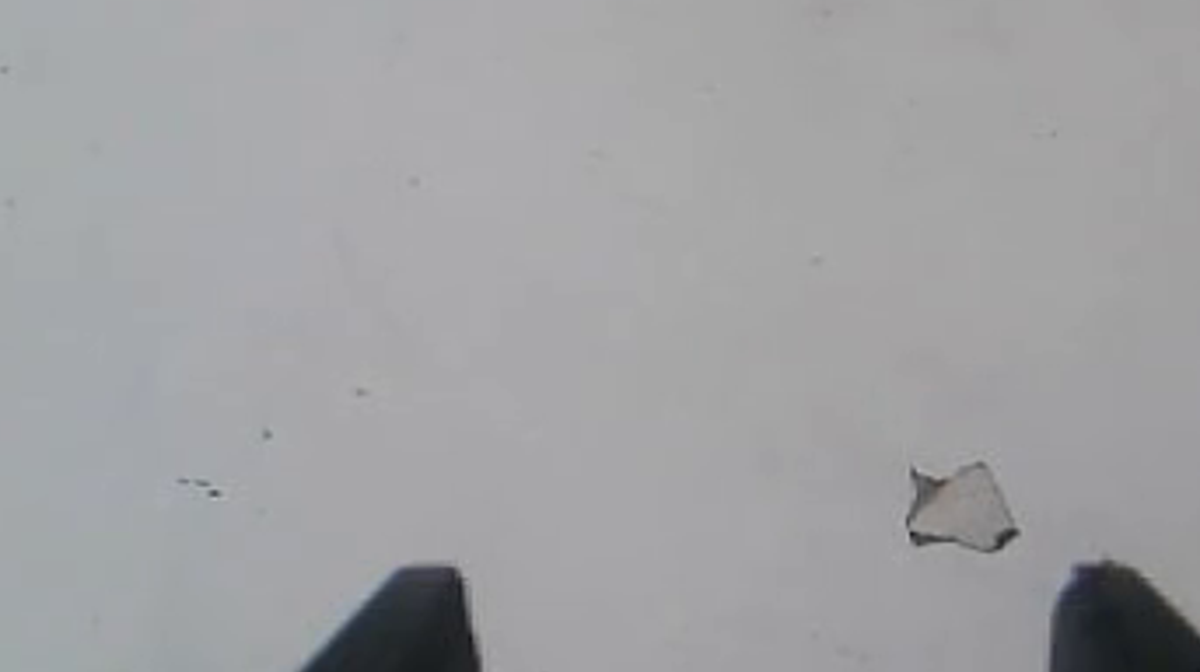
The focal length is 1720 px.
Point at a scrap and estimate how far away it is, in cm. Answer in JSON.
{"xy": [960, 505], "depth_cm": 34.1}
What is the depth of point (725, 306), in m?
0.385
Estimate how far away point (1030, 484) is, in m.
0.346
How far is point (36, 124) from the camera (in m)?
0.429
